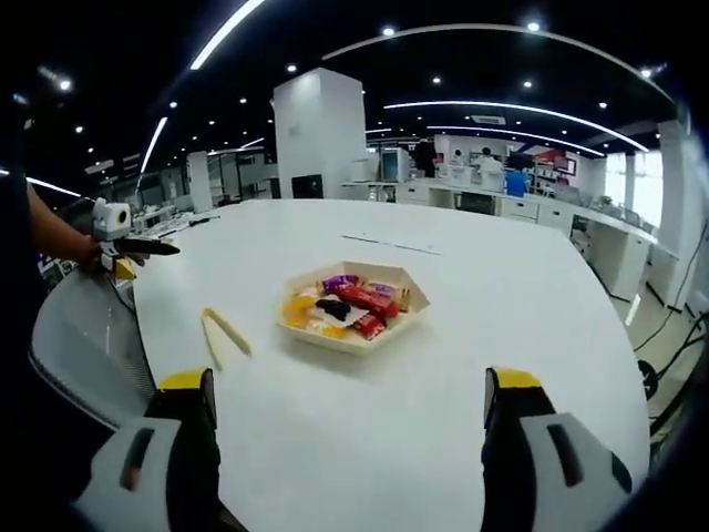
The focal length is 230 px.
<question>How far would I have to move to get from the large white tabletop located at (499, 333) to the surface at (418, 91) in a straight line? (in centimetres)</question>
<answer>528.5 centimetres</answer>
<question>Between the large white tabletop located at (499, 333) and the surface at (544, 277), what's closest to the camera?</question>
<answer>the large white tabletop located at (499, 333)</answer>
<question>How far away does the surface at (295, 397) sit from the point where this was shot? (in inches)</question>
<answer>8.1 inches</answer>
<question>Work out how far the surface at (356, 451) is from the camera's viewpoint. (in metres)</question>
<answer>0.149 metres</answer>
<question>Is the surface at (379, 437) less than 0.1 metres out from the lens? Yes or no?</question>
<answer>no</answer>
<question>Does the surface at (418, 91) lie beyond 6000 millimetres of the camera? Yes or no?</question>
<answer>no</answer>
